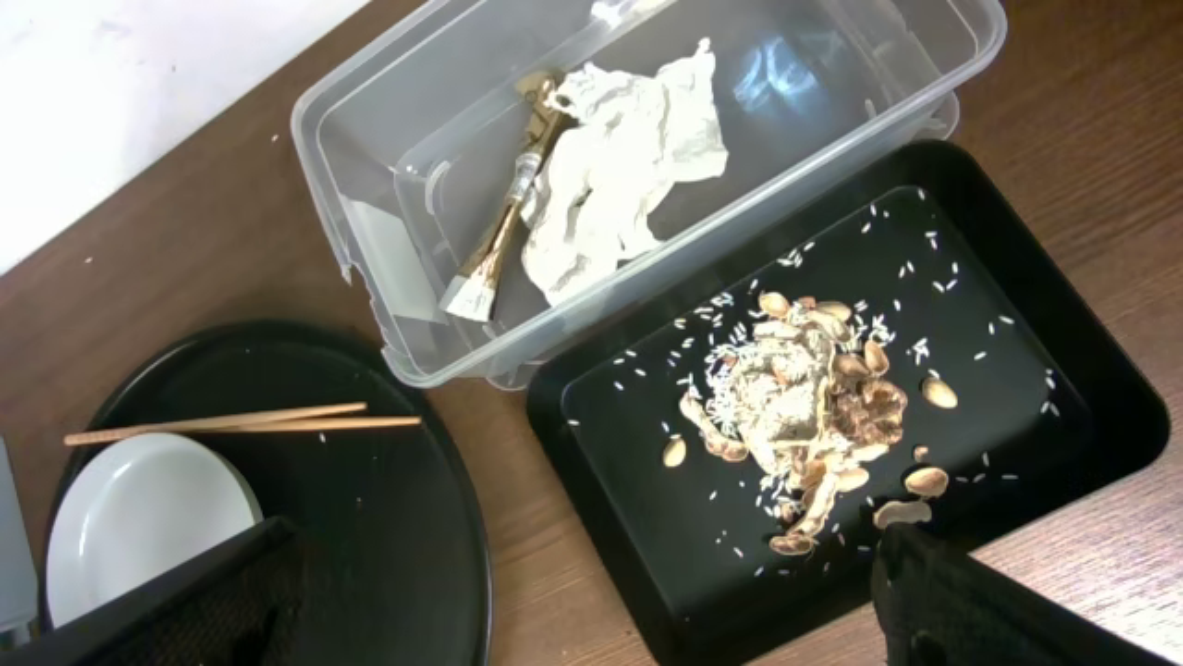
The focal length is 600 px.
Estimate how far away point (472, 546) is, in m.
0.382
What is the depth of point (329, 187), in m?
0.324
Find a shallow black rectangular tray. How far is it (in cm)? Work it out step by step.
Pixel: (1058, 424)
Edge pixels: (592, 536), (1069, 283)
Apparent size = sqrt((1069 - 592)**2 + (536 - 283)**2) = 540 px
Actual size ~ 27.7 cm
Depth = focal length * actual size / apparent size = 600 * 27.7 / 540 = 30.8 cm
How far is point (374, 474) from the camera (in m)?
0.405
